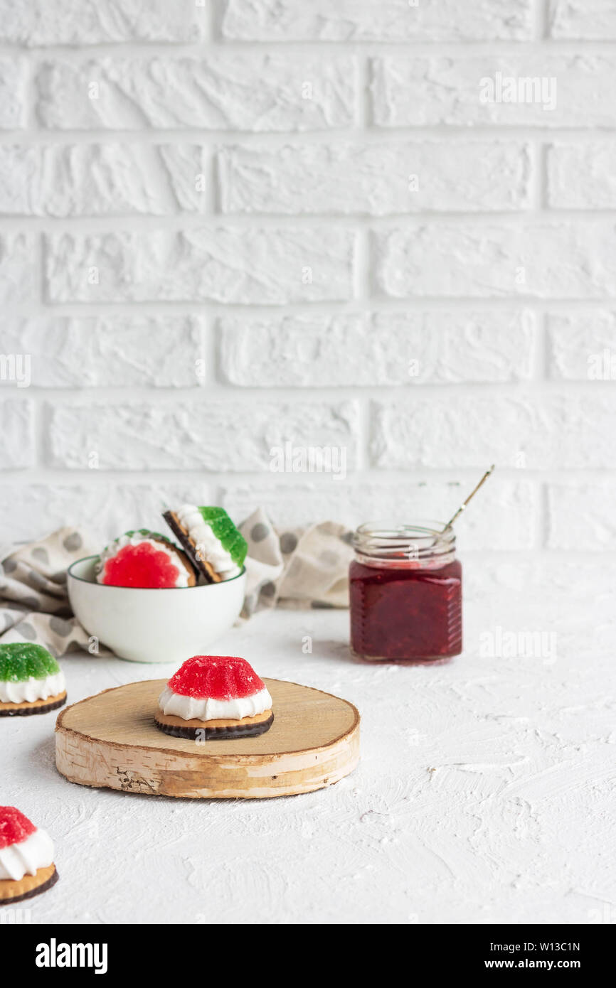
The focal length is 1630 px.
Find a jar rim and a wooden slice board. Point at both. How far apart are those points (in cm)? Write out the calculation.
Jar rim: at (405, 541), depth ≈ 103.5 cm
Wooden slice board: at (207, 765), depth ≈ 79.9 cm
Difference in the image plane ≈ 15.1 cm
Depth difference = 103.5 − 79.9 = 23.6 cm
Total distance = √(difference in the image plane² + depth difference²) = √(15.1² + 23.6²) = 28.0 cm
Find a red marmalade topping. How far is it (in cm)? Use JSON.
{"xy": [215, 678], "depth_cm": 83.4}
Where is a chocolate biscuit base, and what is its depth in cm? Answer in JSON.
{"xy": [213, 726], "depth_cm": 82.3}
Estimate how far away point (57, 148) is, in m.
1.178
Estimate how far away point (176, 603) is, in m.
0.995
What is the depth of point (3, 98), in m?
1.174
